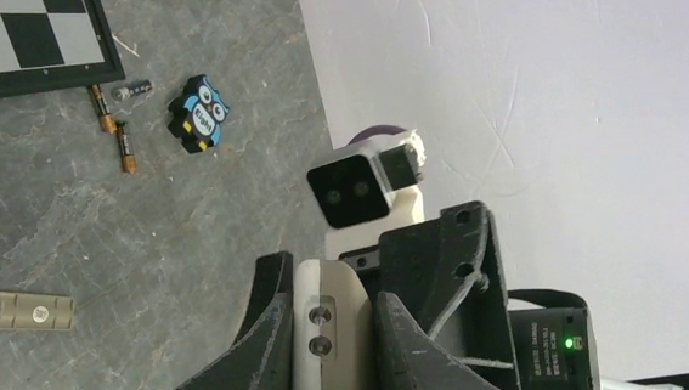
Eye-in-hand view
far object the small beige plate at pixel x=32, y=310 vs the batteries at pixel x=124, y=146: The batteries.
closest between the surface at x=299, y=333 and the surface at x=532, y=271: The surface at x=299, y=333.
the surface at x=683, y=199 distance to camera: 683 millimetres.
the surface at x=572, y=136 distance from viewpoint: 714 millimetres.
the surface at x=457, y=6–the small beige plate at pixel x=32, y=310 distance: 621 millimetres.
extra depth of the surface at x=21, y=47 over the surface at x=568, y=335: 72 millimetres.
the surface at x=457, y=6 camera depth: 727 millimetres.
